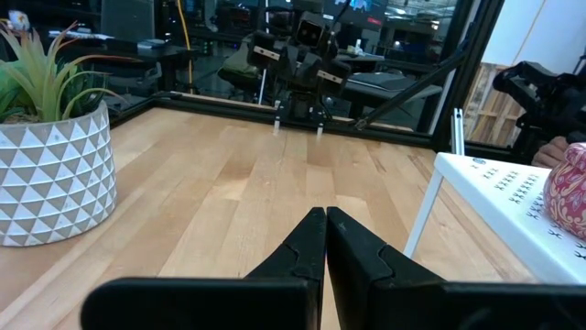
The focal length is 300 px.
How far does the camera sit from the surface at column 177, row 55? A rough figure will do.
It's about 2.09 metres away.
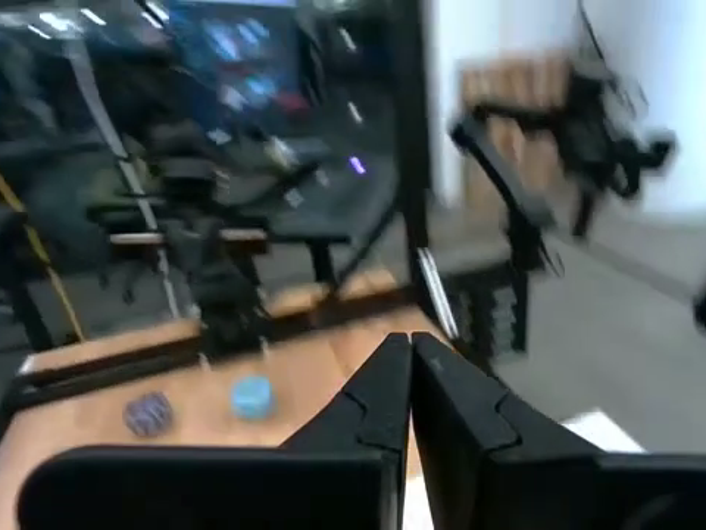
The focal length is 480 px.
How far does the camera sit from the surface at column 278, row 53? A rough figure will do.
It's about 1.52 metres away.
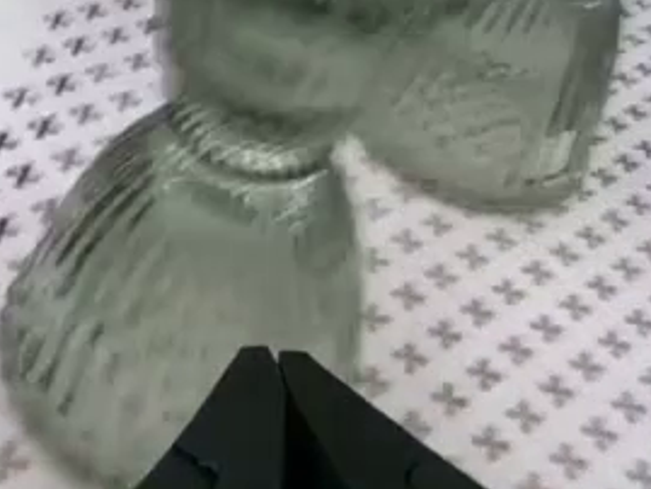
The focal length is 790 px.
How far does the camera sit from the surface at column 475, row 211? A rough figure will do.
It's about 0.20 metres away.
